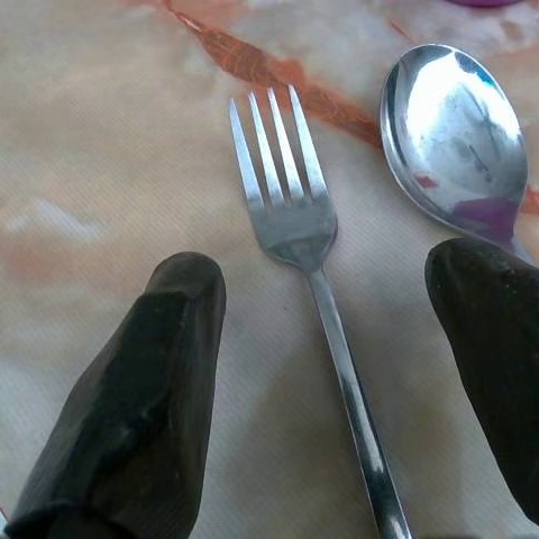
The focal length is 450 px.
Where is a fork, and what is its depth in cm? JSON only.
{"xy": [302, 230], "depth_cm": 12.5}
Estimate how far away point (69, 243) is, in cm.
12.9
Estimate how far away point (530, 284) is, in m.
0.070
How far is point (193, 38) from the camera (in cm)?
16.6
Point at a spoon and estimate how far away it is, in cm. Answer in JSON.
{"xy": [454, 129], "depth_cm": 12.7}
